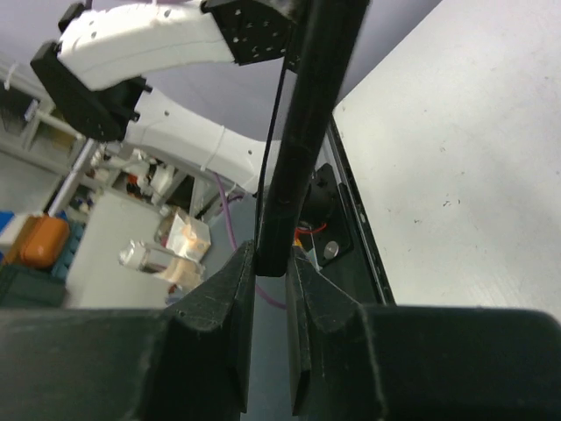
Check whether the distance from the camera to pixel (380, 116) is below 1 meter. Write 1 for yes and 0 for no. 1
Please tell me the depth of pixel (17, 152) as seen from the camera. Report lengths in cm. 224.8
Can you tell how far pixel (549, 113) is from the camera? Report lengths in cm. 36.6
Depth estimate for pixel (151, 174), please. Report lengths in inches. 58.9
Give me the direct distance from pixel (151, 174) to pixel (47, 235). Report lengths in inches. 52.8
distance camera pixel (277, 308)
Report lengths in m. 0.597
